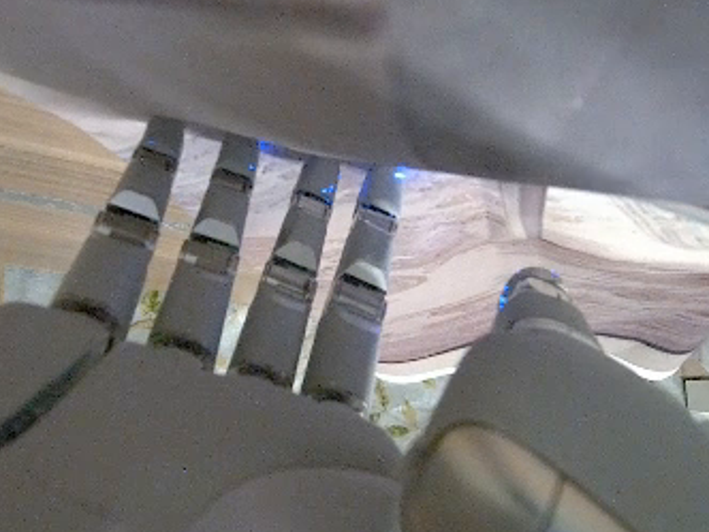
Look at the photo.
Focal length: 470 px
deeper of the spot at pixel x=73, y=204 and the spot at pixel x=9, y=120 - the spot at pixel x=73, y=204
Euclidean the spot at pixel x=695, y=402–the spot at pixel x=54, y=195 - 87 cm
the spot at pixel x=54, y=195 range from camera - 28 cm
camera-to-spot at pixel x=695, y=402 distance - 76 cm
